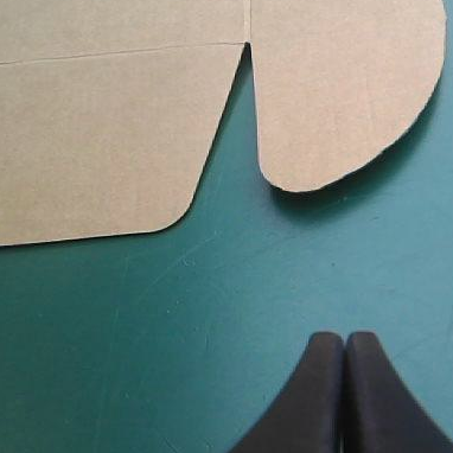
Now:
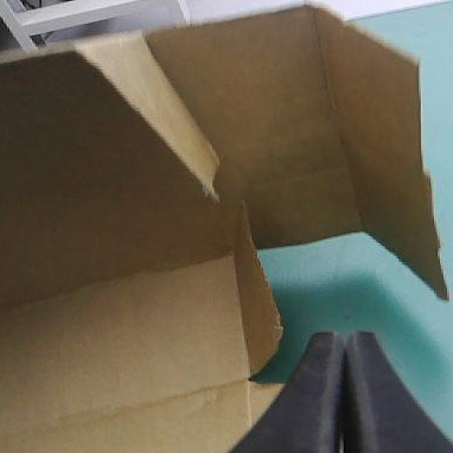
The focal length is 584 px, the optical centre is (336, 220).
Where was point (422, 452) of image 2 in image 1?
on the gripper
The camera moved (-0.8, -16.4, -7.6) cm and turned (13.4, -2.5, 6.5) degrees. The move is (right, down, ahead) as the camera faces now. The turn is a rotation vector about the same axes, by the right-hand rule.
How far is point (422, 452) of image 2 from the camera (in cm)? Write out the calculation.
Same point in image 1: it moves with the camera, so can't triangulate
Estimated depth: about 7.7 cm
